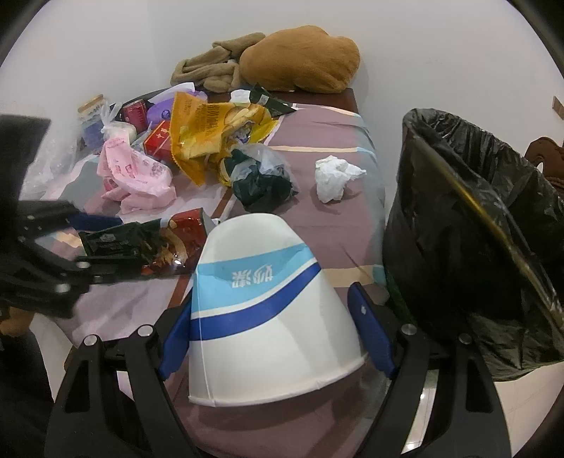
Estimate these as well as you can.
> Camera-to-pixel (329, 66) range? Use m. Answer in JSON.
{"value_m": 0.511}
> Camera-to-pixel (331, 67) range? Use m. Answer in JSON.
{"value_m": 0.512}
> Camera-to-pixel (333, 137) range? Use m. Answer in JSON.
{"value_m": 0.315}
> Camera-to-pixel (295, 279) range? Use m. Answer in JSON.
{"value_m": 0.097}
> Camera-to-pixel (190, 277) range? Use m. Answer in JSON.
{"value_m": 0.158}
> Camera-to-pixel (191, 212) range? Use m. Answer in JSON.
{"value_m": 0.143}
> How far apart, point to point, are pixel (191, 212) and pixel (246, 308)? Use m. Answer in JSON.
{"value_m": 0.086}
> What's the distance from my viewpoint to pixel (246, 308)? Use m. Answer in JSON.
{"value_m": 0.088}
